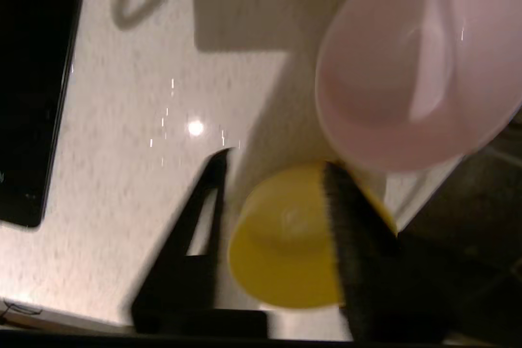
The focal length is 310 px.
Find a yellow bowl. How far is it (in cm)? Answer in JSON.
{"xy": [284, 242], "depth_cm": 27.5}
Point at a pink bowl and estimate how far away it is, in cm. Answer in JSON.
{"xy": [420, 82], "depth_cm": 23.4}
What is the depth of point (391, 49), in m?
0.222
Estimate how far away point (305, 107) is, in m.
0.236
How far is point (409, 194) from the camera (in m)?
0.281
